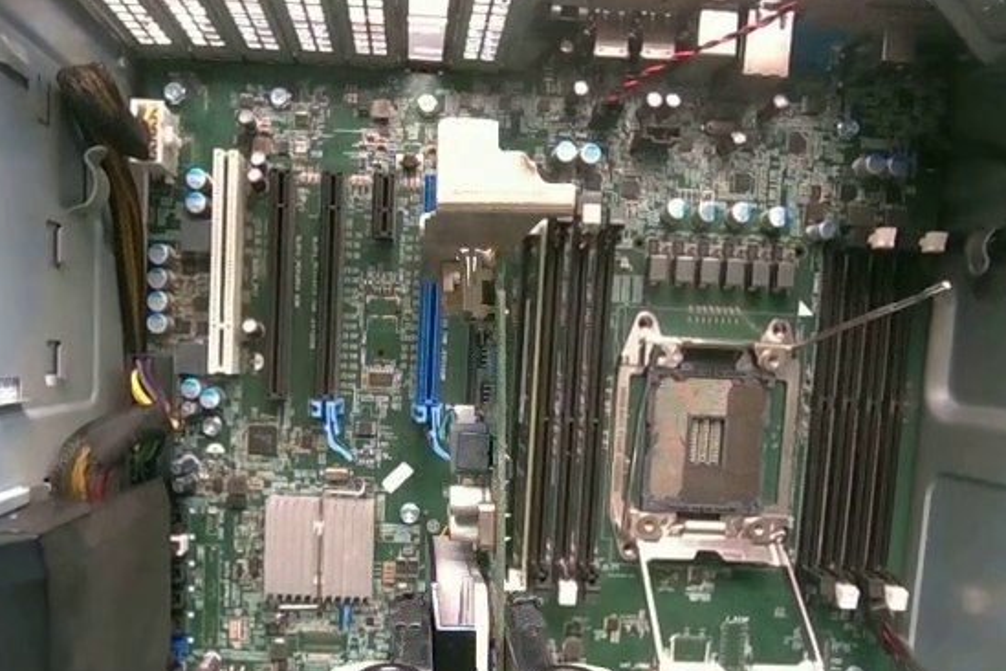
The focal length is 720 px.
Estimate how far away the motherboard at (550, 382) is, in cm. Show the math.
Actual span ~ 30.8 cm
Endpoints: (174, 364), (917, 400)
Apparent span = sqrt((917 - 174)**2 + (400 - 364)**2) = 744 px
Depth = focal length * actual span / apparent span = 720 * 30.8 / 744 = 29.8 cm
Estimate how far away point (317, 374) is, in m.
0.290
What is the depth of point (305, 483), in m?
0.297
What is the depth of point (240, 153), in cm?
27.7
